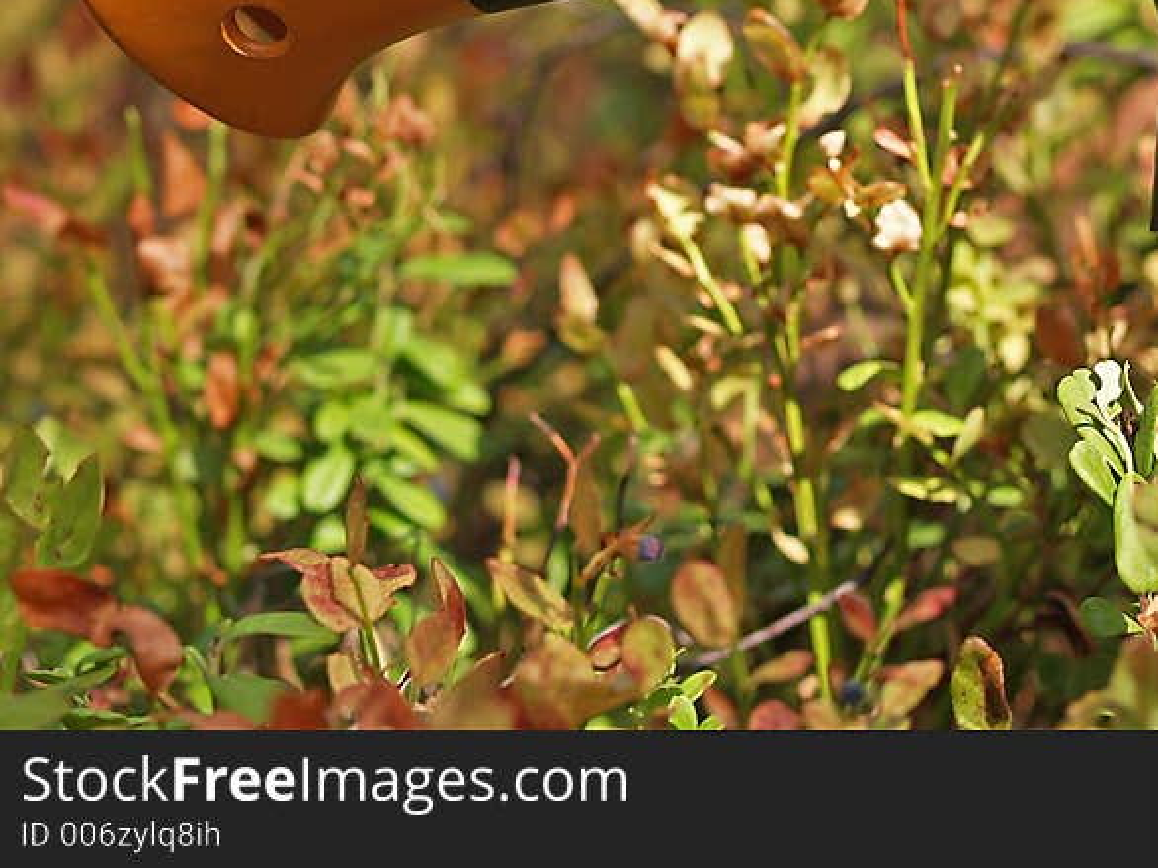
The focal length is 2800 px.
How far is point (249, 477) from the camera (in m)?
0.612
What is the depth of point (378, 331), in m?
0.626
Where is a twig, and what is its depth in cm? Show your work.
Location: (779, 625)
Edges: (694, 665), (856, 584)
Size in the image = √((856 − 694)² + (665 − 584)²) = 181 px
Physical size ≈ 3.5 cm
Depth = focal length × physical size / size in the image = 2800 × 3.5 / 181 = 54.1 cm
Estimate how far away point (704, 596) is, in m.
0.437
